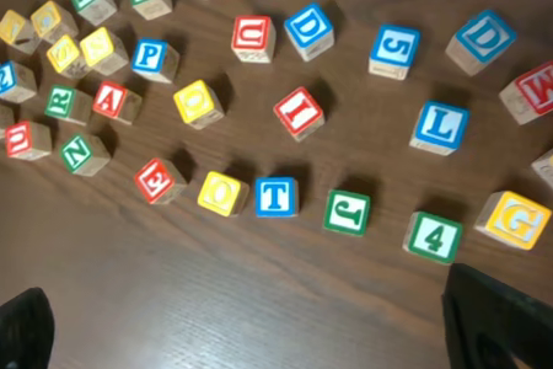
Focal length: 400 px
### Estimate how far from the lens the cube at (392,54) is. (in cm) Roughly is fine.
30 cm, roughly.

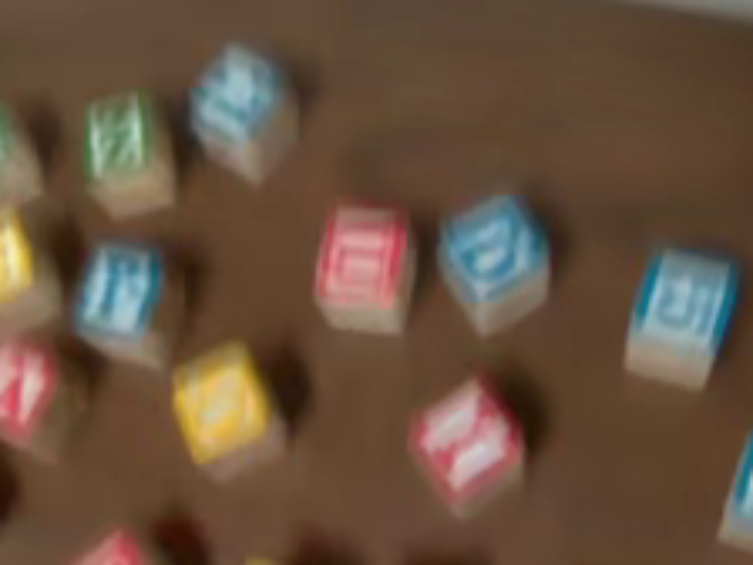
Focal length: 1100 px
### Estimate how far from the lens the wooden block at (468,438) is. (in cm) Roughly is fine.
38 cm, roughly.

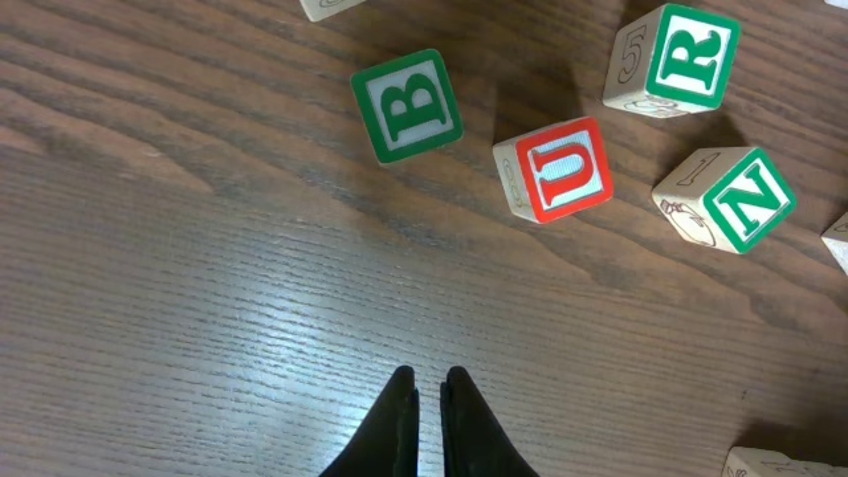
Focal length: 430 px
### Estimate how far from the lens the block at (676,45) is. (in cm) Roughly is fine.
14 cm, roughly.

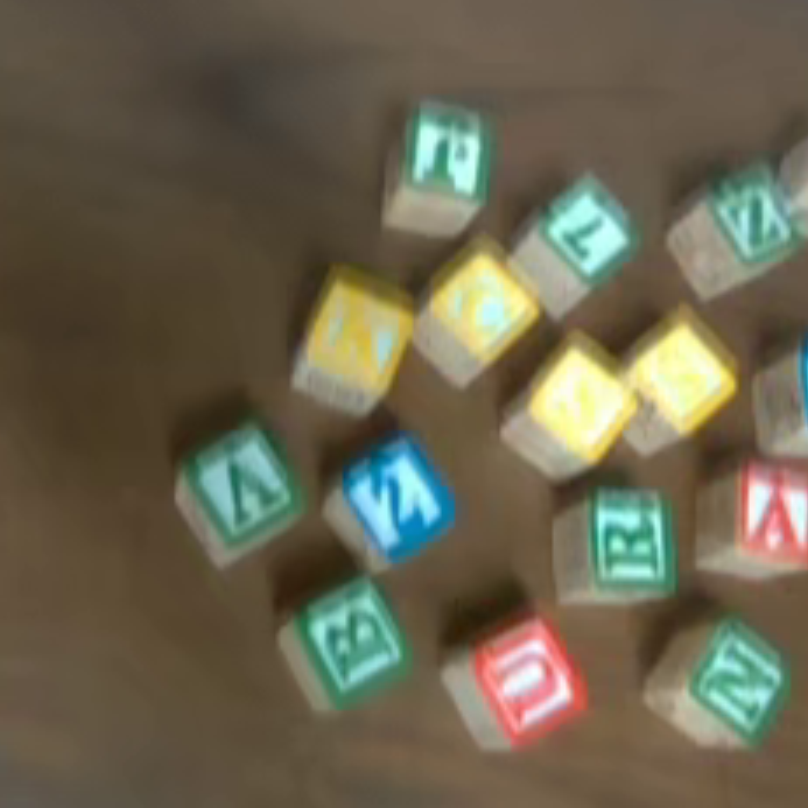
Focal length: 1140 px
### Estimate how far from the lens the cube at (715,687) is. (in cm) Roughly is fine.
37 cm, roughly.

